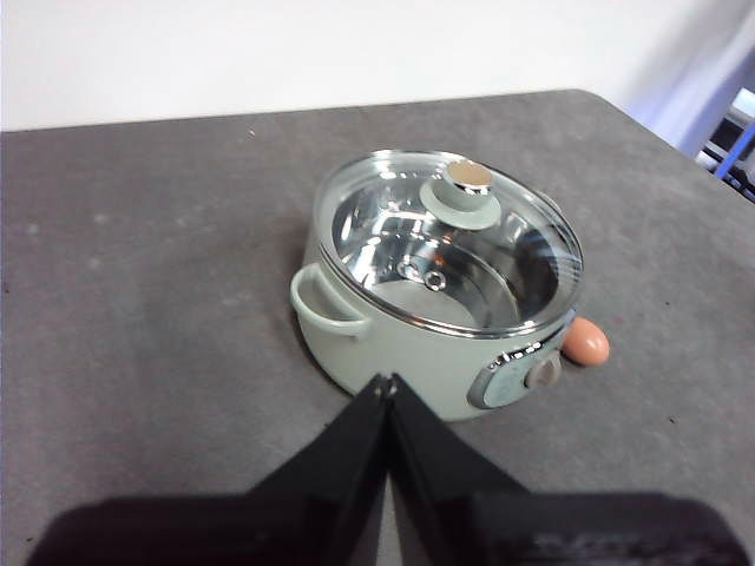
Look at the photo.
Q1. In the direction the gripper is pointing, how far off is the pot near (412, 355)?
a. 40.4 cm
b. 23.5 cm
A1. b

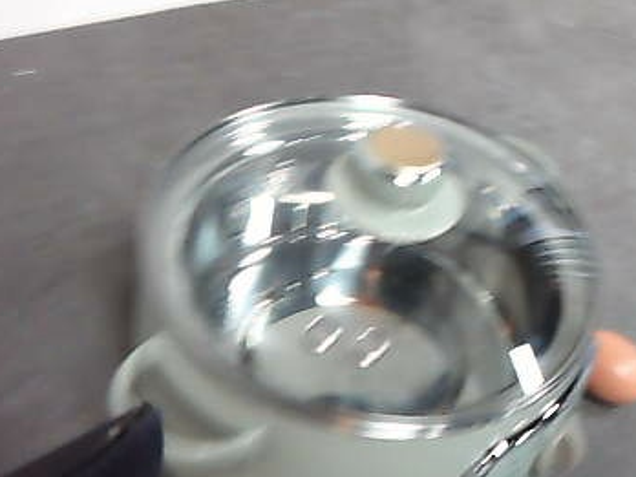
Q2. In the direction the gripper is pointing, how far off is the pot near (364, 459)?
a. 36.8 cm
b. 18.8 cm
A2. b

